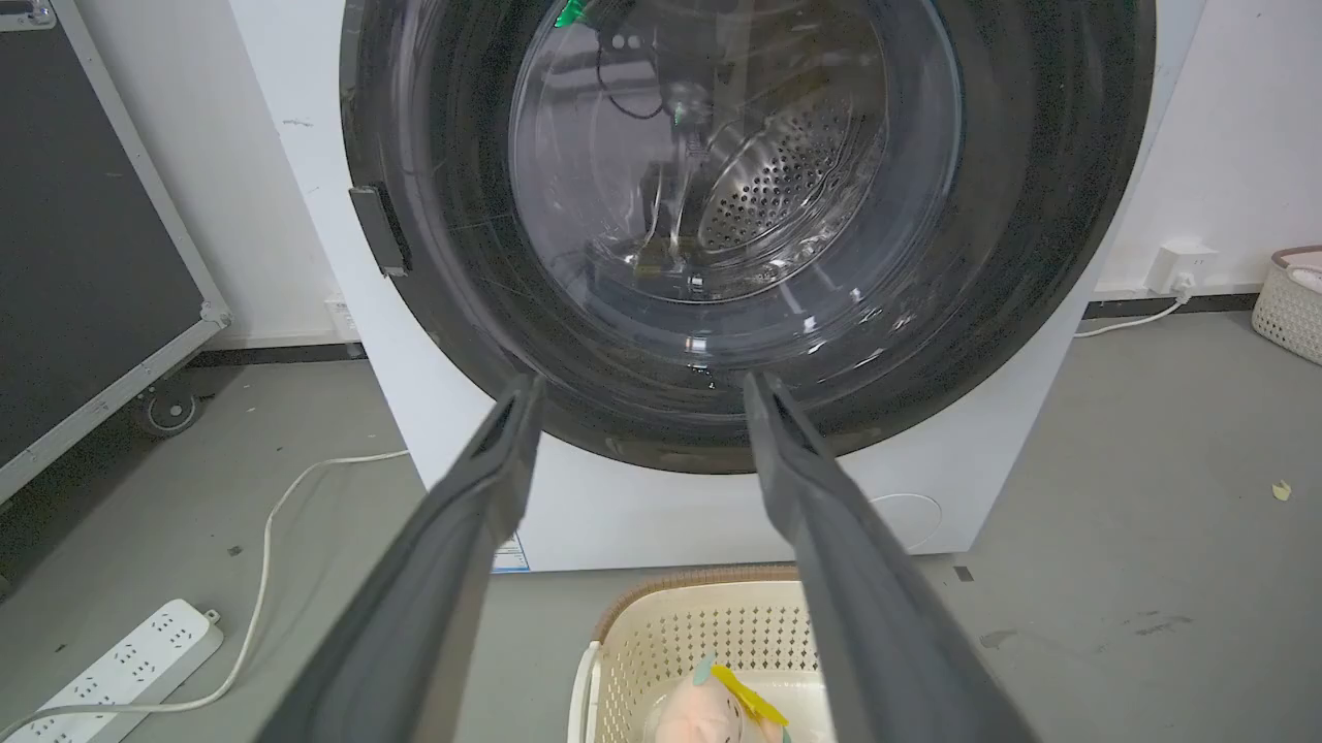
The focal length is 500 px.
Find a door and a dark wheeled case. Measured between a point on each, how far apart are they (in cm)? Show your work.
Door: at (1033, 257), depth: about 33.0 cm
Dark wheeled case: at (94, 226), depth: about 73.6 cm
Difference across the image: about 113.5 cm
Depth difference = 73.6 - 33.0 = 40.6 cm
Straight-line distance = sqrt(difference across the image^2 + depth difference^2) = sqrt(113.5^2 + 40.6^2) = 120.5 cm
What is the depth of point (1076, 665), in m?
0.503
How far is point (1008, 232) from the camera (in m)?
0.327
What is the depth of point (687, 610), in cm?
46.7
